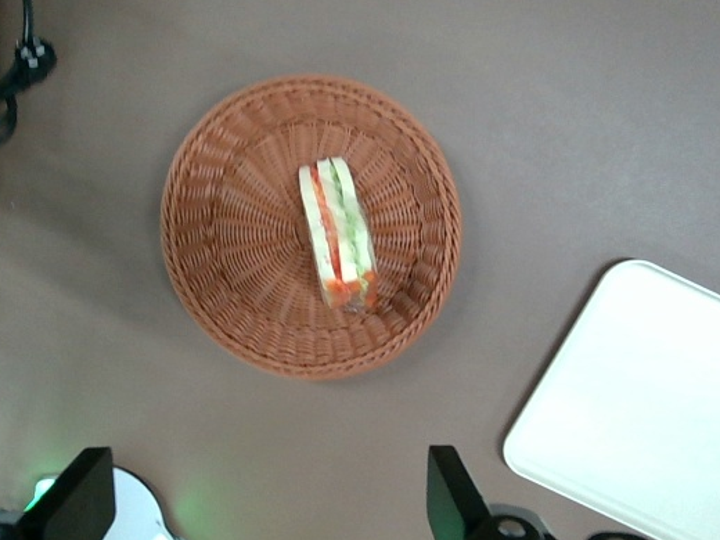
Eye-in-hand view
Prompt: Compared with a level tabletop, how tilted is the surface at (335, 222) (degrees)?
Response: 49

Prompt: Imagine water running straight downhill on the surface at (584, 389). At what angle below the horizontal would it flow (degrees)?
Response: 1

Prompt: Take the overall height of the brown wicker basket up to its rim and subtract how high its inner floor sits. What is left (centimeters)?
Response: 4.3

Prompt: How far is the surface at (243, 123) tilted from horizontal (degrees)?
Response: 56

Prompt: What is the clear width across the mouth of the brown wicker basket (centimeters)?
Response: 27.3

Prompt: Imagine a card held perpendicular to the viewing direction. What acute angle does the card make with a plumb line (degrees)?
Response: 78

